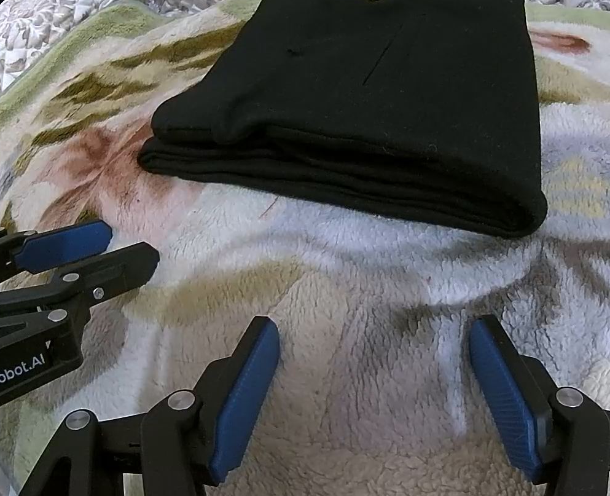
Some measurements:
- camera-to-spot at pixel (389, 240) distance (mm): 138
- the spot at pixel (490, 375) depth (mm): 86
- extra depth of the spot at pixel (151, 365) over the spot at pixel (330, 482) (mm): 39
- farther from lens, the spot at pixel (435, 204) or the spot at pixel (311, 99): spot at pixel (311, 99)
- the spot at pixel (211, 356) distance from viewpoint (mm): 126
- 3D distance between the spot at pixel (435, 204) and the spot at pixel (490, 375) (mm): 67
